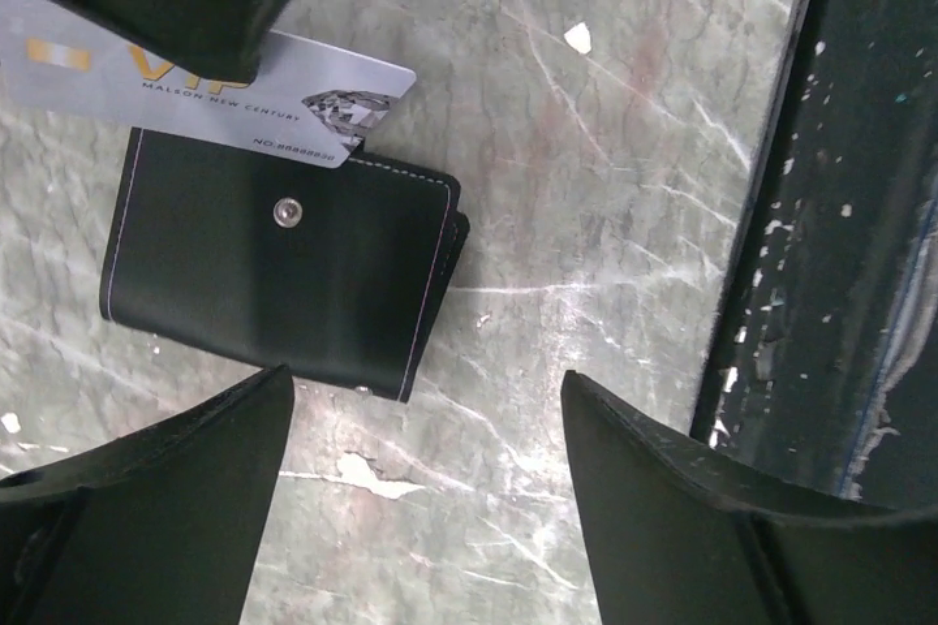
Prompt: Provide the 3D position vector of the pale VIP credit card in the camera's frame, axes x right, y forward, z up, in metres.
Response: -0.040, 0.151, 0.054

